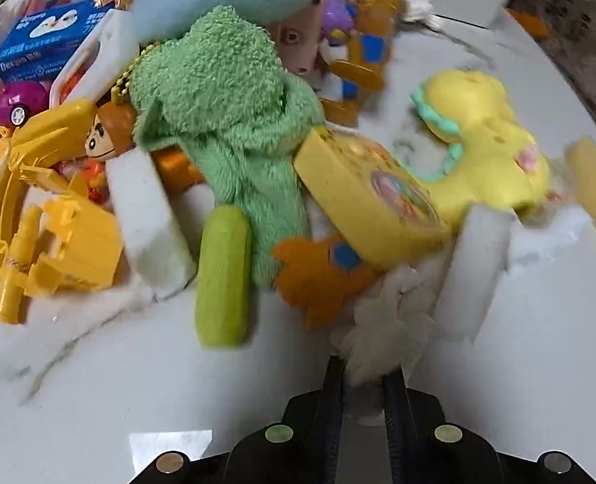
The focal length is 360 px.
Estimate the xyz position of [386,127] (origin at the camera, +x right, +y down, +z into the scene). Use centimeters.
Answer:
(4.8, -6.7, 19.2)

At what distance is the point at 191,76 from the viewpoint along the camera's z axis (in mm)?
121

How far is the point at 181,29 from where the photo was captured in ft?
0.393

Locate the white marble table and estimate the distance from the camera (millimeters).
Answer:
[75, 397], 116 millimeters

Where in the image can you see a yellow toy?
(471, 152)

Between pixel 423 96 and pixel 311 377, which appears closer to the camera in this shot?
pixel 311 377

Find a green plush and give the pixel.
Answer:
(225, 99)

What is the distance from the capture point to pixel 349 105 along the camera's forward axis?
0.176m

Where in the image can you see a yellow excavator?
[41, 186]

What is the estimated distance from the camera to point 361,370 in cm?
10.9

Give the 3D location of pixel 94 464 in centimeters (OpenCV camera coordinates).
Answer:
(-8.8, 8.3, 10.5)

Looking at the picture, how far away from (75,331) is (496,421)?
18.9 centimetres

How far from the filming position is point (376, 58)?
17.8 cm

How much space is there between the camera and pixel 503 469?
5.6 centimetres

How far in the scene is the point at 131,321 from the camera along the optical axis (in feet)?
0.435

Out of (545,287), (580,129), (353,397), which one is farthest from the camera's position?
(580,129)

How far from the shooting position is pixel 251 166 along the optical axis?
135 mm

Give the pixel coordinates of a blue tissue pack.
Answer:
[52, 36]

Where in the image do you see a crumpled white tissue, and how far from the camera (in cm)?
(389, 328), 11.3 cm

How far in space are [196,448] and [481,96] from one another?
210mm

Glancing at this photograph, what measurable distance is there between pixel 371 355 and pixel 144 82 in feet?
0.450

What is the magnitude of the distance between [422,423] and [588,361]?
145 millimetres
